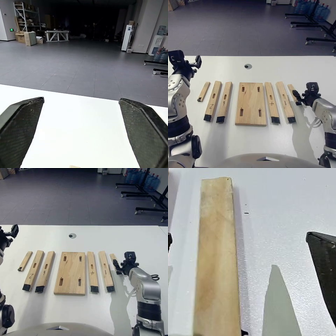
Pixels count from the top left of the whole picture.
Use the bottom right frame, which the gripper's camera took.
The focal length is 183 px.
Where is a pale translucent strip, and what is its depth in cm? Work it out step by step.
Location: (280, 316)
Endpoints: (263, 314), (295, 314)
Size in pixels = 295 - 263 = 32 px
Physical size ≈ 1.9 cm
Distance = focal length · physical size / size in pixels = 183 · 1.9 / 32 = 10.9 cm
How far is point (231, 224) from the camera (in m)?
0.137
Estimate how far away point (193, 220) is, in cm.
14.8
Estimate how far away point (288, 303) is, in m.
0.115
